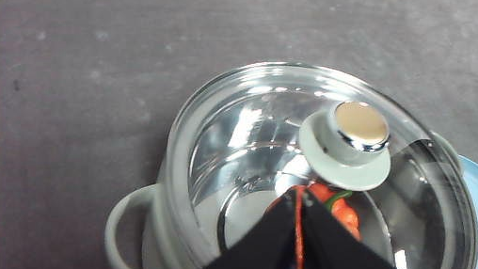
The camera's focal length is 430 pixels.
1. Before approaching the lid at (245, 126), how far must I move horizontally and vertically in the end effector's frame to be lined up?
left by 4.8cm, down by 7.1cm
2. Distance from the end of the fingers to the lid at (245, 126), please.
25.7cm
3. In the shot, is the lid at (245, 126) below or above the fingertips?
above
